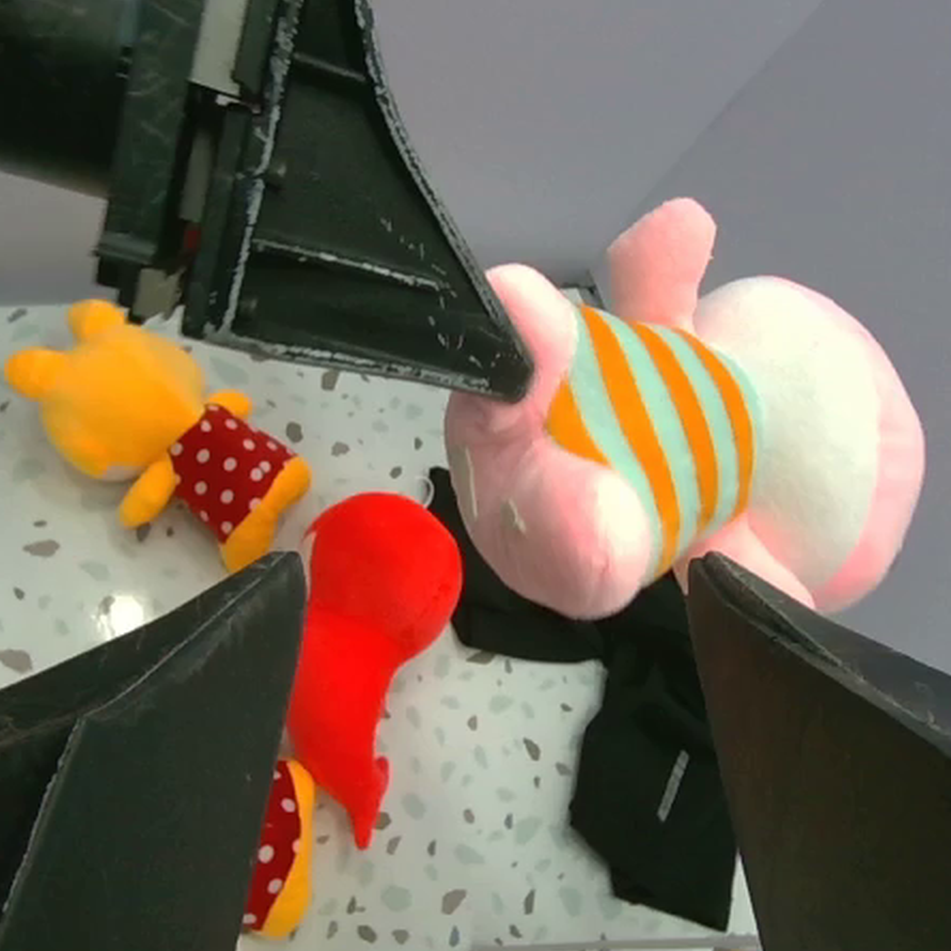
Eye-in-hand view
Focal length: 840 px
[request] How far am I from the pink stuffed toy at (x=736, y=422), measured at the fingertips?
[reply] ~4.8 inches
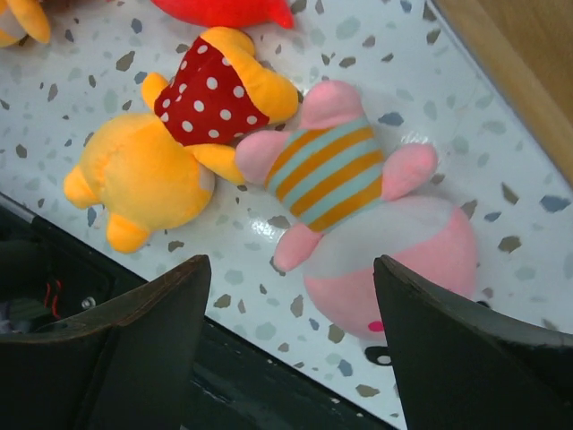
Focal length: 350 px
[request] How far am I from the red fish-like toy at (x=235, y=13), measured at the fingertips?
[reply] ~9.1 inches
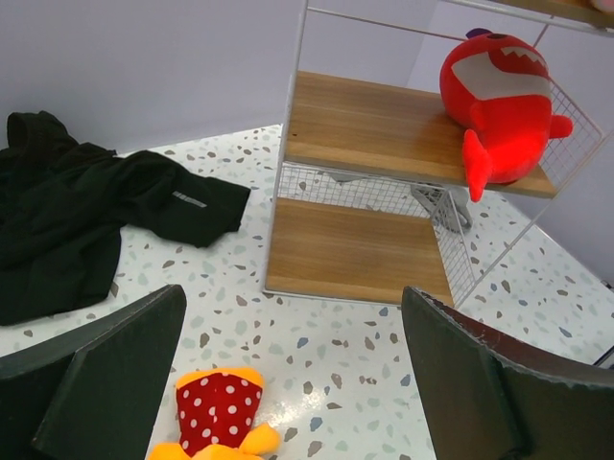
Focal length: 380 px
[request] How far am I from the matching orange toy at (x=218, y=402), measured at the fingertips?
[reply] ~11.1 inches
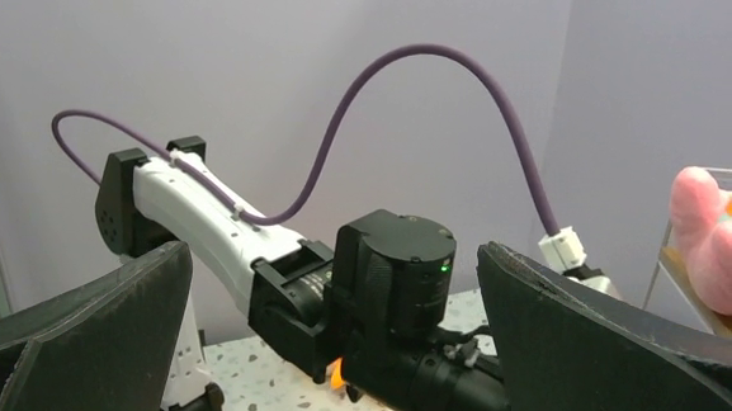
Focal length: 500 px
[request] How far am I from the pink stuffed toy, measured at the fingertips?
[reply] ~11.0 inches
